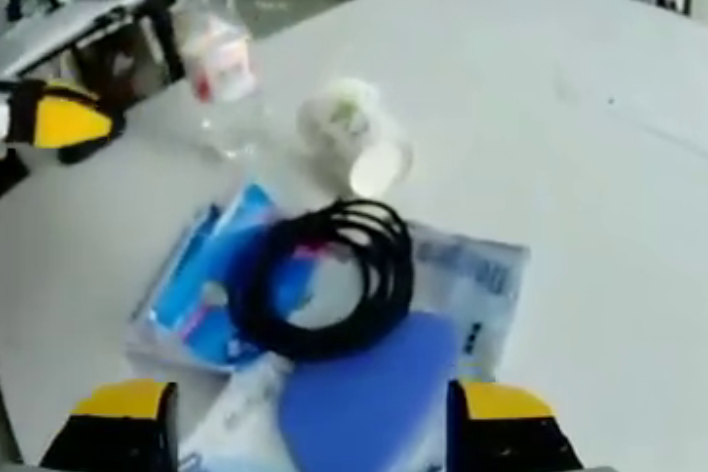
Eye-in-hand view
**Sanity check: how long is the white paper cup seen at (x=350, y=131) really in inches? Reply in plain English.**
3.6 inches or so.

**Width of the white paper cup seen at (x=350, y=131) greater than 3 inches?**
No

